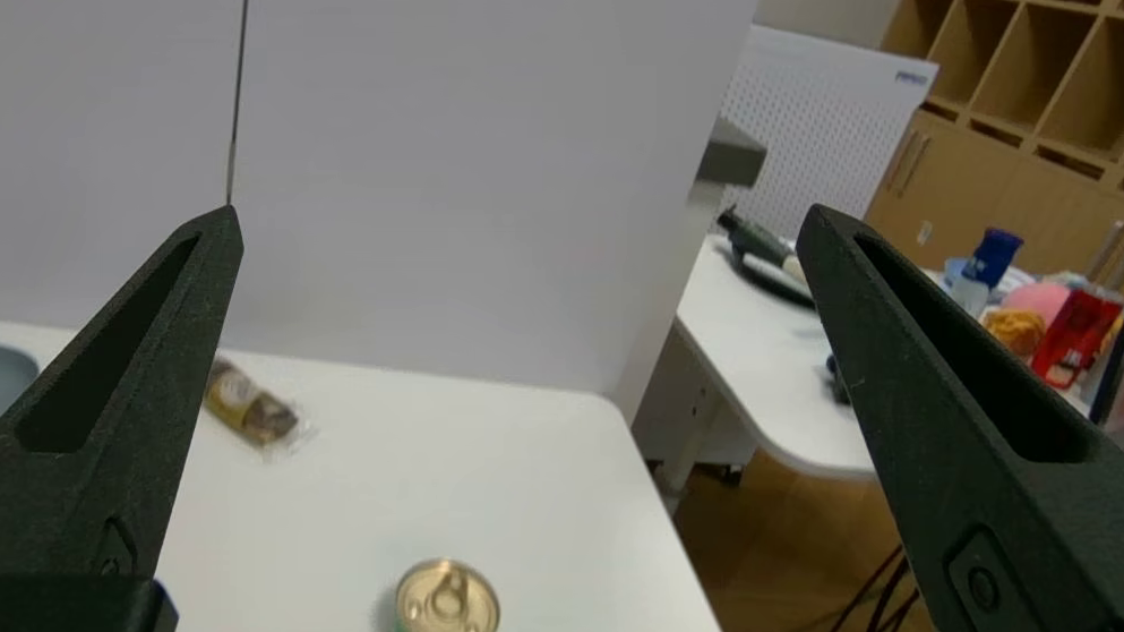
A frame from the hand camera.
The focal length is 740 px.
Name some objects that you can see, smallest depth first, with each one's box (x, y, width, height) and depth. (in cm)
brown snack package: [204, 359, 95, 87], 59.2 cm
white pegboard: [721, 26, 217, 212], 138.5 cm
wooden cubby shelf: [1033, 140, 76, 41], 198.6 cm
wooden cubby shelf: [971, 3, 124, 131], 220.9 cm
wooden cubby shelf: [968, 113, 59, 35], 226.9 cm

